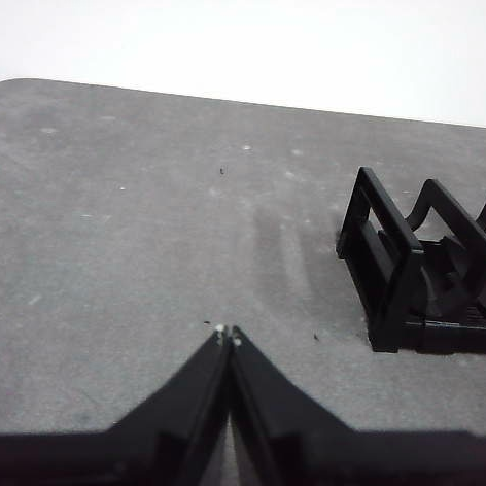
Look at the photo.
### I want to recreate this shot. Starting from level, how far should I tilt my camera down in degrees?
32

